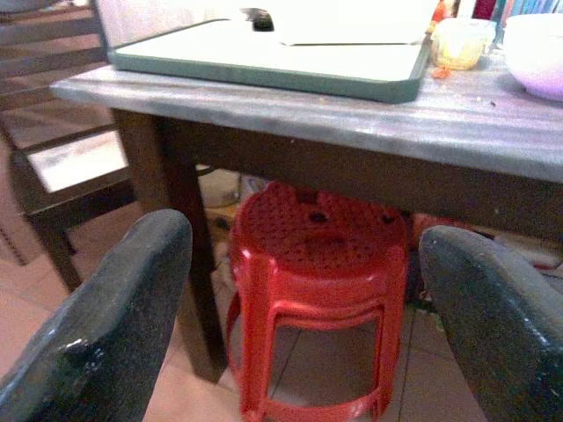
Estimate the distance from the camera to the red stool seen at (318,232).
Options: 150.0 cm | 94.0 cm | 58.9 cm | 37.0 cm

58.9 cm

depth of the spot at pixel (508,79)
Options: 158.2 cm | 40.0 cm | 79.5 cm | 314.9 cm

40.0 cm

Give me the direct distance from the red stool seen at (318,232) to the spot at pixel (263,84).
Options: 54.8 cm | 105.8 cm | 28.4 cm

28.4 cm

Checking: how far is the spot at pixel (69,159) from my camera right now?
Options: 59.2 cm | 130.5 cm | 193.8 cm | 87.9 cm

87.9 cm

